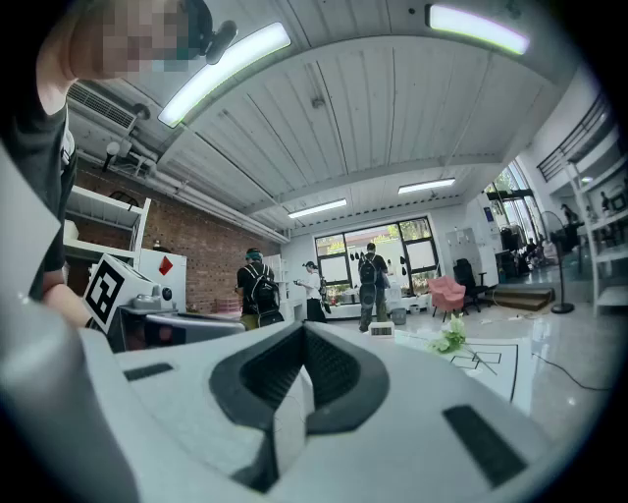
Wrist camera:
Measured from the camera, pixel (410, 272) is 3.47 meters away.
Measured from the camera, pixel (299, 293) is 4.32 meters away.
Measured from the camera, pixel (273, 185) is 2.57 meters away.
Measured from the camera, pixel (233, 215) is 2.73 meters away.
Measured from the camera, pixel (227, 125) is 1.29 meters away.
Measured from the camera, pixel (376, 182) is 2.65 meters away.
